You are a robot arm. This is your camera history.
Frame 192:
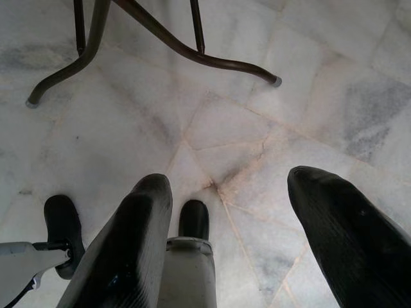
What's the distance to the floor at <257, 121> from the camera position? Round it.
67 centimeters
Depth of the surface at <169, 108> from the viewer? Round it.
67 centimeters
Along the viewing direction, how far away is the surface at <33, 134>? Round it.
65 centimeters
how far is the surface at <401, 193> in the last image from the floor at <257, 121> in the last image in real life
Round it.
41 centimeters
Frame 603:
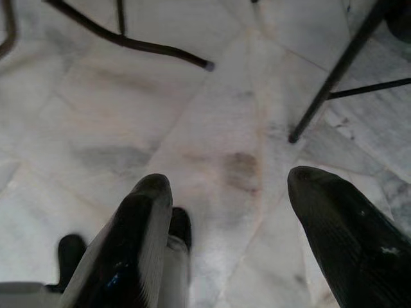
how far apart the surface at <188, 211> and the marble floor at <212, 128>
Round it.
22 centimeters
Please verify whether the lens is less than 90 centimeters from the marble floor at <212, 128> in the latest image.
yep
